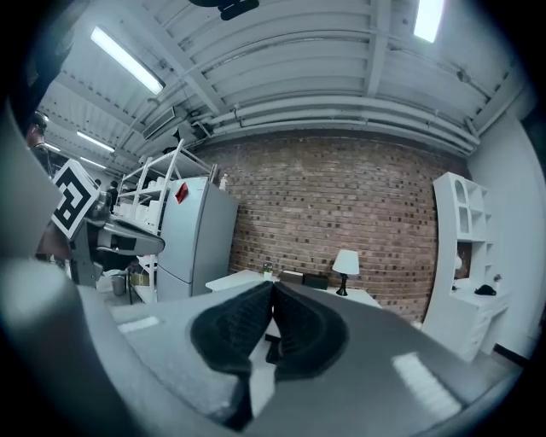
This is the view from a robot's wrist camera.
Along the camera's viewing axis, the surface at (344, 255) is 93.1 cm out.
From the look of it, the surface at (329, 177) is 127.6 cm from the camera.
Along the camera's viewing axis, the surface at (314, 224) is 124.4 cm out.
As for the surface at (203, 138) and the surface at (192, 192), the farther away is the surface at (203, 138).
